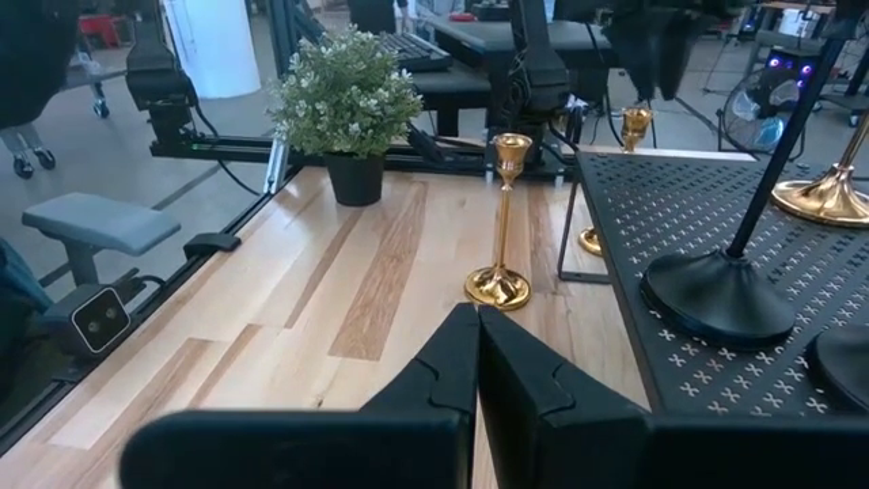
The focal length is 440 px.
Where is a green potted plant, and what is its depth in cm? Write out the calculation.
Pixel: (348, 103)
Opposite edges: (280, 83), (396, 137)
Size in the image = √((396 - 280)² + (137 - 83)²) = 128 px
True size ≈ 14.7 cm
Distance = focal length × true size / size in the image = 440 × 14.7 / 128 = 50.5 cm
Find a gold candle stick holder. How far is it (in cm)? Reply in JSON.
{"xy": [634, 116], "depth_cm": 45.7}
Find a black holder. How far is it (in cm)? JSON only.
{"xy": [720, 303], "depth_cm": 20.7}
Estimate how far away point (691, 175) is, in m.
0.371
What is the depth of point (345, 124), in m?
0.509
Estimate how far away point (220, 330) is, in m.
0.409
